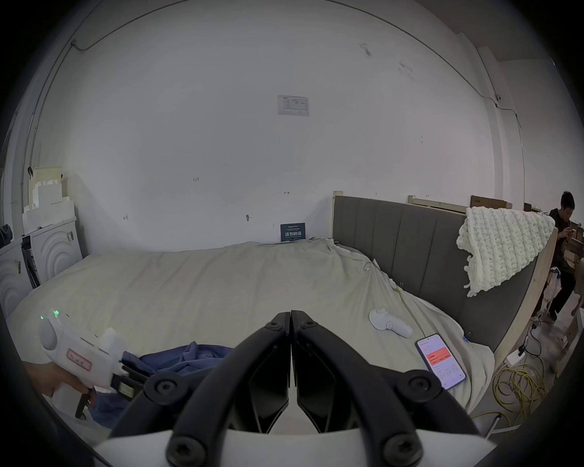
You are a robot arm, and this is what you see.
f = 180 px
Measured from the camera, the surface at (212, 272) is 75.0 cm away.
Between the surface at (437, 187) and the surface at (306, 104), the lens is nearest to the surface at (306, 104).
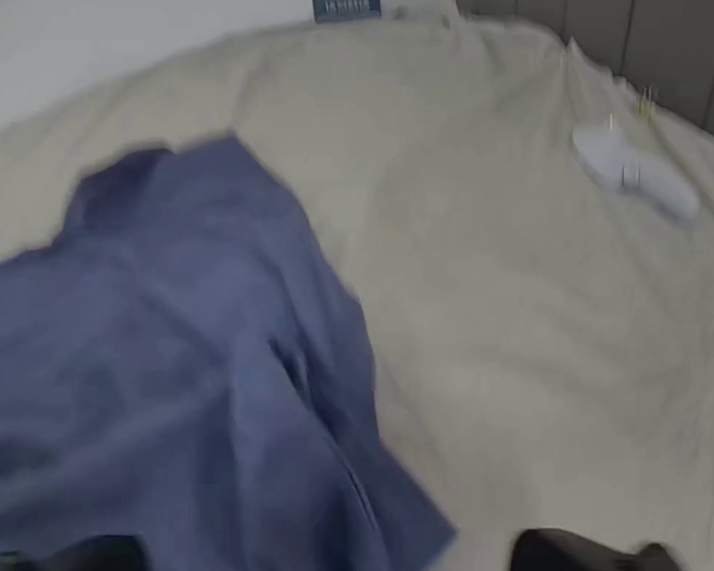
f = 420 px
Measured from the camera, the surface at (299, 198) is 33.3 cm away.
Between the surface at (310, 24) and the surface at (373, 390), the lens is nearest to the surface at (373, 390).
